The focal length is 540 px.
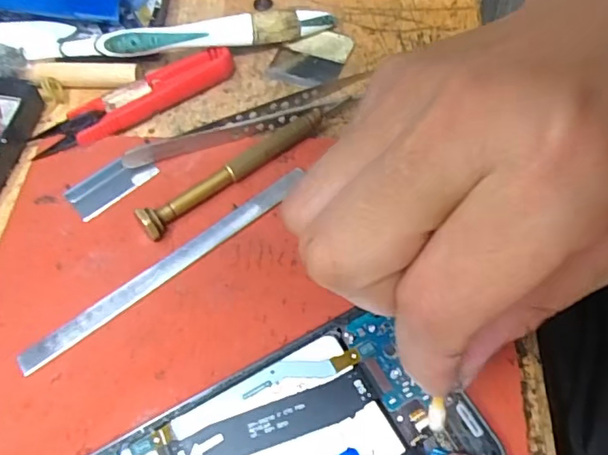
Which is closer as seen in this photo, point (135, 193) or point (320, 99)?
point (135, 193)

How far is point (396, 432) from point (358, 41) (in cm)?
19.4

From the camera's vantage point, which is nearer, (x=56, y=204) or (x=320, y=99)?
(x=56, y=204)

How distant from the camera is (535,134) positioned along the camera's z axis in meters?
0.12

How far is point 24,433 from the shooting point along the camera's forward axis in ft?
0.60

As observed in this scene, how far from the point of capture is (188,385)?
0.19 metres

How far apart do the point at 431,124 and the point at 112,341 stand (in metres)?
0.14

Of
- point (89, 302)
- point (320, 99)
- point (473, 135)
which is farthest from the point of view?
point (320, 99)

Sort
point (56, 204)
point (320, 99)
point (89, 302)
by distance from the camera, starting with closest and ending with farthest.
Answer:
1. point (89, 302)
2. point (56, 204)
3. point (320, 99)

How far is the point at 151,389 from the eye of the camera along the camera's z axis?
191 mm

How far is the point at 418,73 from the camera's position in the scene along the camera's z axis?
0.14 metres

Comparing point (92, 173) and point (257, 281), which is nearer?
point (257, 281)

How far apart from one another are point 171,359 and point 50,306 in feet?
0.17

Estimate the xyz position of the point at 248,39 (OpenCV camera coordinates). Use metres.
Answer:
(-0.027, -0.093, 0.267)

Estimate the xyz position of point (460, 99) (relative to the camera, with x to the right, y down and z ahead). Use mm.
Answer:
(36, -30, 126)

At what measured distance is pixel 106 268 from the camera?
0.708 feet

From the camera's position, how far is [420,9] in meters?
0.29

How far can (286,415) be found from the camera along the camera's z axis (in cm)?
17.7

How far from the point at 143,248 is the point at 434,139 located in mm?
136

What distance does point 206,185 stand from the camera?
0.740 feet

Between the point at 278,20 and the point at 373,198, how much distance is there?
17.2 cm

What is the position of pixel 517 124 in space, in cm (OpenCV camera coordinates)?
(4.6, -2.2, 11.8)

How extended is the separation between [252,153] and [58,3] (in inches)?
5.31
